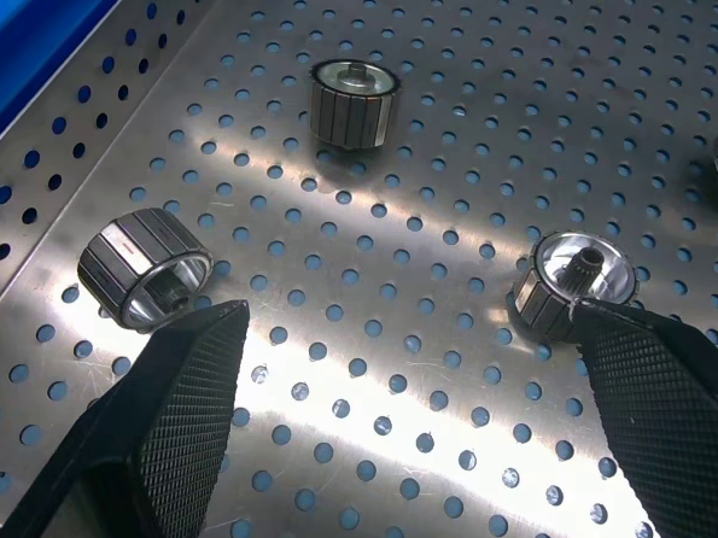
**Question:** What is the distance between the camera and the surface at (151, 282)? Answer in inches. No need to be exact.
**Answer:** Around 7 inches.

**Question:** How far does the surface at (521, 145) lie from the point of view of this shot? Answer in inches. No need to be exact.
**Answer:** Around 9 inches.

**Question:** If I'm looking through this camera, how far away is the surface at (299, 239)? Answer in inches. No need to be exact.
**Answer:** Around 8 inches.

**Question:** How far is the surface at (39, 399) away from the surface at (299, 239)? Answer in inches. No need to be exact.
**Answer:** Around 4 inches.

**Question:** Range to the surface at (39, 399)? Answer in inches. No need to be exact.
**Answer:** Around 6 inches.

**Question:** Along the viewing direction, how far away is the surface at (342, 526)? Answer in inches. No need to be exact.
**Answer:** Around 6 inches.

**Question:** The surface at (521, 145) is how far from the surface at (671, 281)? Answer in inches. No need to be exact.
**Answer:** Around 3 inches.

